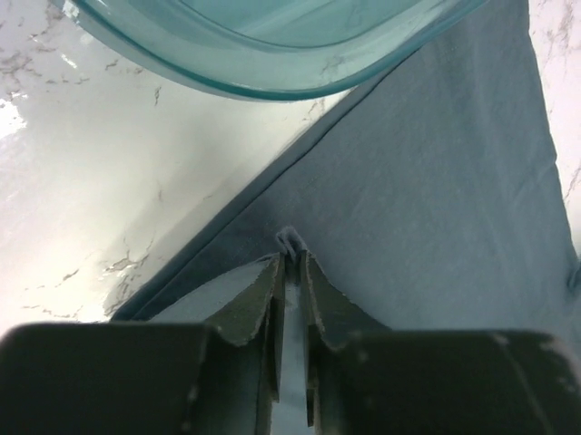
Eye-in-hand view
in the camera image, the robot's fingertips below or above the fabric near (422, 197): below
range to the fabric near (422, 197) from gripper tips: 16.0 centimeters
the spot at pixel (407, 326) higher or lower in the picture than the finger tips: lower
